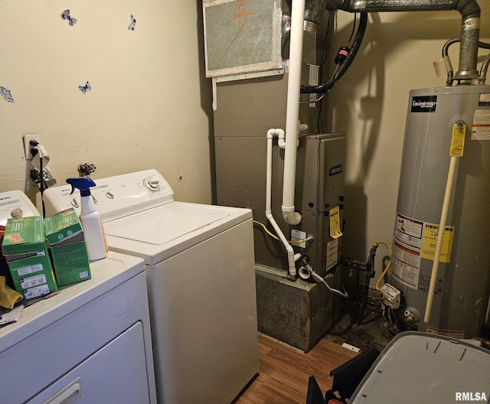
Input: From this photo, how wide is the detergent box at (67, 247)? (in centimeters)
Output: 9.9 cm or so.
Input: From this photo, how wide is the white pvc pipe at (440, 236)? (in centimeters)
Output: 2.6 cm or so.
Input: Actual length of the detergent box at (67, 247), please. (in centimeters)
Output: I'd put the detergent box at (67, 247) at 20.8 cm.
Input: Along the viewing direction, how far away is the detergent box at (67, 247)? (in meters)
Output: The camera is 1.284 m from the detergent box at (67, 247).
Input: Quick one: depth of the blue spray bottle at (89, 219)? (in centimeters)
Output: Somewhere near 141.0 cm.
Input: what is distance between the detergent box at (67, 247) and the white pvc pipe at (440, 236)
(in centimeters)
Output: roughly 150.7 cm
